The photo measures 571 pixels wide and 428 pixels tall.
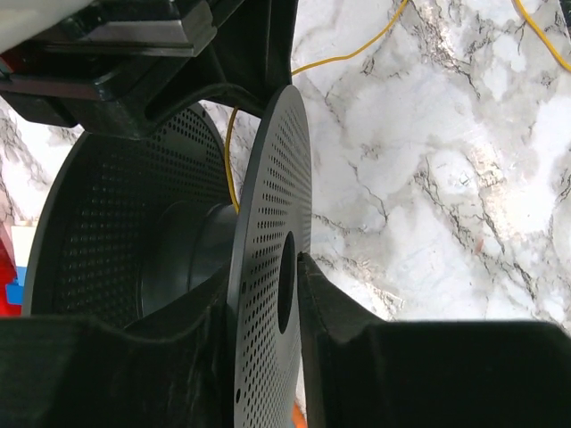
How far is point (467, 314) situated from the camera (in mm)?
267

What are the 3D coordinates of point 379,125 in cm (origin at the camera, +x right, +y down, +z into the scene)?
(6.8, -6.9, 26.0)

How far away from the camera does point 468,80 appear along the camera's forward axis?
24.2 cm

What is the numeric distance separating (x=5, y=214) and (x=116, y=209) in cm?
30.6

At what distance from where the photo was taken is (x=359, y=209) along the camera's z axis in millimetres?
273

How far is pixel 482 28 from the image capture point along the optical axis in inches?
9.26

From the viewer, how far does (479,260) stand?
25.9 cm

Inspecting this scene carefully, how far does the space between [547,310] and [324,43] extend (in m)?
0.26

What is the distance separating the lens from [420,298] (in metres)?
0.27

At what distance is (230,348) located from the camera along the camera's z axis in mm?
100

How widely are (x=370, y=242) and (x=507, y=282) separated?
0.10 metres

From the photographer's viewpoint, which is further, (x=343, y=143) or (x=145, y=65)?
(x=343, y=143)

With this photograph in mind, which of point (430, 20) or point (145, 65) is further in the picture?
point (430, 20)

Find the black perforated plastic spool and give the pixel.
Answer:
[117, 232]

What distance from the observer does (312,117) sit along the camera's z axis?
0.27 metres

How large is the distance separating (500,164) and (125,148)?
0.791ft

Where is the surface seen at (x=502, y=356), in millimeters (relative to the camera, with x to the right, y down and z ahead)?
(20, 13, 32)

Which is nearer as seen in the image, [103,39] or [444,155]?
[103,39]
